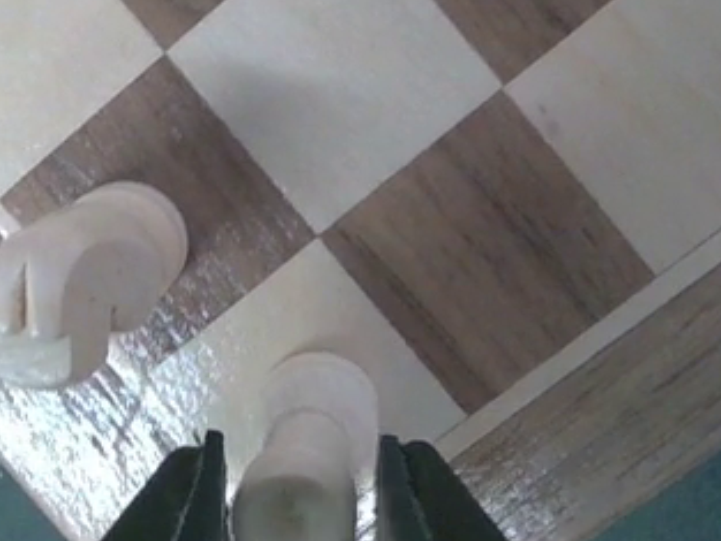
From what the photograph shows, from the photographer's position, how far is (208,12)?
109 millimetres

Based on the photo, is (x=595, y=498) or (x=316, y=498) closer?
(x=316, y=498)

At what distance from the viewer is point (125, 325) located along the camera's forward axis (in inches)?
3.77

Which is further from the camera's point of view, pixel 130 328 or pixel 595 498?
pixel 595 498

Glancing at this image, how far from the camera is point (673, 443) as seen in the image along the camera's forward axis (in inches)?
4.76

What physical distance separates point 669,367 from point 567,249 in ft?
0.065

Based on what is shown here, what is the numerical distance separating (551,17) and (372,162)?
0.028 meters

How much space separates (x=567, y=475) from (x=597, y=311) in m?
0.022

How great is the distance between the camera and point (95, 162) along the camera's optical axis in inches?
4.46

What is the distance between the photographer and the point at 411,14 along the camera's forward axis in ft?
0.357

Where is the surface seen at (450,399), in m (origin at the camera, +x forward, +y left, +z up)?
(0.120, -0.011, -0.016)

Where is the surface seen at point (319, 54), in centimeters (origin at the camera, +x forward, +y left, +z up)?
(11.0, 0.5, 2.7)

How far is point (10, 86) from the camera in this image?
111 mm

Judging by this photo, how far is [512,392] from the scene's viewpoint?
120 mm

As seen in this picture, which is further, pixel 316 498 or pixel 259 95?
pixel 259 95

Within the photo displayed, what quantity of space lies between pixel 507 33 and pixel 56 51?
0.186ft

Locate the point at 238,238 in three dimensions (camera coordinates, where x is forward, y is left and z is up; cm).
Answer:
(11.5, 1.6, 0.4)

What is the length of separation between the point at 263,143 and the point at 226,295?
2.0 centimetres

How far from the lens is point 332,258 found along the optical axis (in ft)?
0.380

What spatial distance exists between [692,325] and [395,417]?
0.039m

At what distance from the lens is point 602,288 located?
116 millimetres
